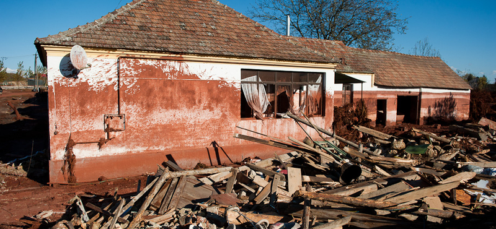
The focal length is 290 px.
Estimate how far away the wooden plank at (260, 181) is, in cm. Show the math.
Endpoints: (253, 178), (267, 184)
Physical size ≈ 32.9 cm
Apparent size = √((267 - 253)² + (184 - 178)²) = 15 px
Distance = focal length × physical size / apparent size = 290 × 32.9 / 15 = 636.1 cm
